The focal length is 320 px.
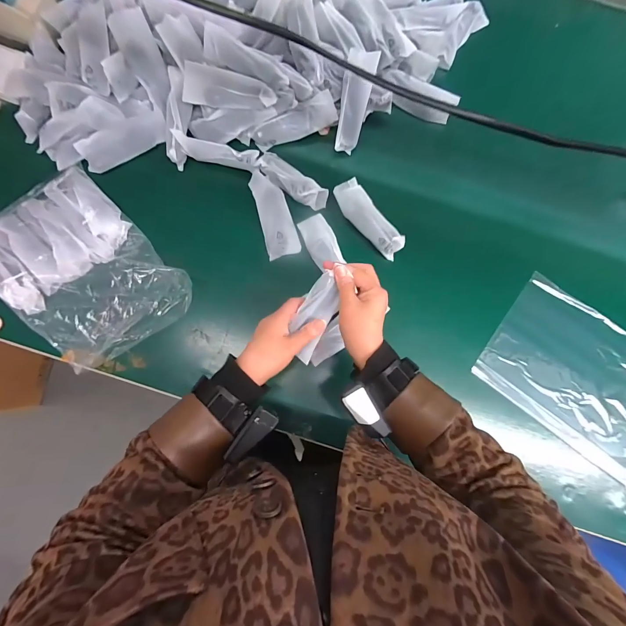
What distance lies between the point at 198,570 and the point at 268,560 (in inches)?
1.59

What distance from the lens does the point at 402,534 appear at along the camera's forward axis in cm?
21.2

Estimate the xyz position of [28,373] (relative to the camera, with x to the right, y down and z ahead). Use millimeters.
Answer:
(-993, 212, 1110)

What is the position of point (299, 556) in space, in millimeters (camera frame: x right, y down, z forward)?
(-8, 146, 191)

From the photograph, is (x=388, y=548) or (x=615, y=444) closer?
(x=388, y=548)

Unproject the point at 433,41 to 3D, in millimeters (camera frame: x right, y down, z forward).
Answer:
(216, -487, 571)

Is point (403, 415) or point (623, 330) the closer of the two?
point (403, 415)

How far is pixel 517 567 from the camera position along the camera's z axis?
0.20 m

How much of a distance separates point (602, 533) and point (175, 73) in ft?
3.38

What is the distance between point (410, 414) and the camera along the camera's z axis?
1.149 ft

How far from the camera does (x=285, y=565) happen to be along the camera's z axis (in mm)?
184

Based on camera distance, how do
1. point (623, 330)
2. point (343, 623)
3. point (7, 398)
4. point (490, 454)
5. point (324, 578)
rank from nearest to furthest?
point (343, 623)
point (324, 578)
point (490, 454)
point (623, 330)
point (7, 398)

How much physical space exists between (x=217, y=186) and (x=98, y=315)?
0.31 metres

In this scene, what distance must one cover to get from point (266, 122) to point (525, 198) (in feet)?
1.66

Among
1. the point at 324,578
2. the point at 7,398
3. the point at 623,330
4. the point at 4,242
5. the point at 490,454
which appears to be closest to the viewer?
the point at 324,578

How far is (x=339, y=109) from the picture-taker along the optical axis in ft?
1.83

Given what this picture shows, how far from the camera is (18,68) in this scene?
1.833ft

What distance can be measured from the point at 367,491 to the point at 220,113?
0.59 m

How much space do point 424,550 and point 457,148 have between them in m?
0.63

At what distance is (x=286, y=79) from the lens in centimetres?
51.1

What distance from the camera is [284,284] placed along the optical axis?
2.302 ft

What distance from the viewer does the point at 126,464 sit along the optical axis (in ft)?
1.03
